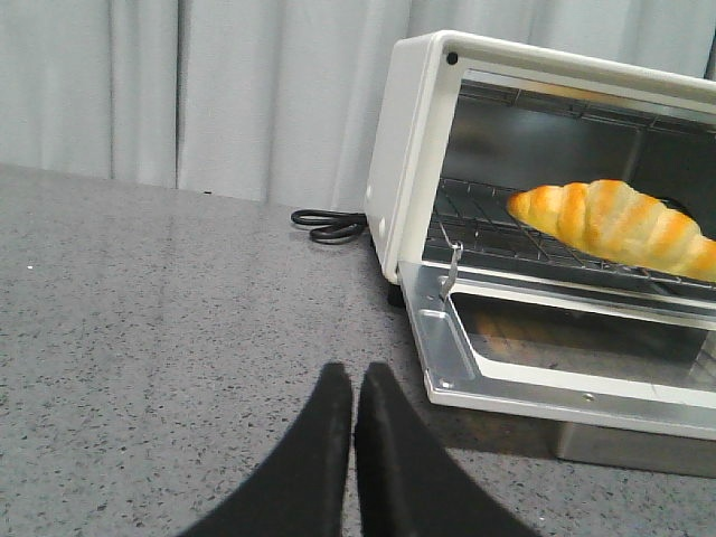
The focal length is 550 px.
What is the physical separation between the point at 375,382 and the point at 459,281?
304 mm

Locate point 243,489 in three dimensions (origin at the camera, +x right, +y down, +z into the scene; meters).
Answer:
(-0.014, 0.030, 0.069)

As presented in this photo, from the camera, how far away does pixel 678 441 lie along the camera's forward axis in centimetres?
28.3

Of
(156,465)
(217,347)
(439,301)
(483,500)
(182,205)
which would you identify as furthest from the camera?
(182,205)

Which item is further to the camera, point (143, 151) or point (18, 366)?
point (143, 151)

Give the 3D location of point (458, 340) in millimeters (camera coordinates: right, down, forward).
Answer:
(57, 54, 315)

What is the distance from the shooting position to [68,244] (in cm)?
44.8

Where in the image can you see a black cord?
[330, 227]

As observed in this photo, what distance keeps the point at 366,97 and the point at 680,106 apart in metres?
0.335

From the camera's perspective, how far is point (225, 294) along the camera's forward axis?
1.331 ft

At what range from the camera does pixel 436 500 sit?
0.221 ft

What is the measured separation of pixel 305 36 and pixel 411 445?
613 millimetres

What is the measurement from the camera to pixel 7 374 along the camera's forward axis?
0.278 m

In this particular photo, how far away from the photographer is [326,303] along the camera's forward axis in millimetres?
420

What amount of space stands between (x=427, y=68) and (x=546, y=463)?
0.809 ft

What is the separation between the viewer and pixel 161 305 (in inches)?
14.68

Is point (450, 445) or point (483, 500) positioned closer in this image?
point (483, 500)

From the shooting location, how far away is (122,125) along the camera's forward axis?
0.629 meters
